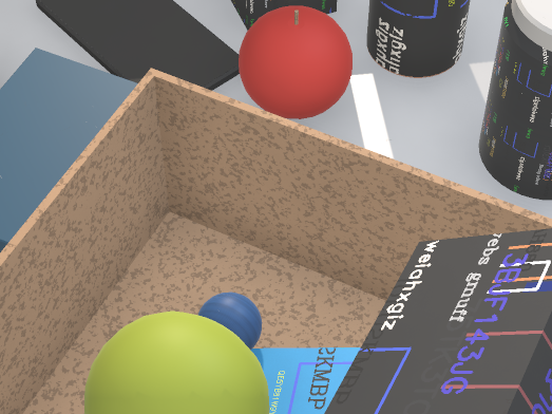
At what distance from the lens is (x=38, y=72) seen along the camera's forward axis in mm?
768

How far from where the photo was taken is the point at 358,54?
0.838m

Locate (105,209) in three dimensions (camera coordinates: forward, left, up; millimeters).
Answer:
(662, 92, -1)

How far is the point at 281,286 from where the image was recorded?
2.340 feet

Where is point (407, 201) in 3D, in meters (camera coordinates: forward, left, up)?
(0.631, -0.068, 0.003)

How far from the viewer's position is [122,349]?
534 mm

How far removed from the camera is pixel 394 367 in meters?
0.514

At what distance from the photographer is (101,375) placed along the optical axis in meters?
0.534

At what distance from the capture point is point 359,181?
2.095 ft

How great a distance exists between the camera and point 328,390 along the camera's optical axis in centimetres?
59.4

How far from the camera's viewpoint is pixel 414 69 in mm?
812

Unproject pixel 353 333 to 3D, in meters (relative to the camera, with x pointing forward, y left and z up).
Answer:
(0.693, -0.044, -0.072)
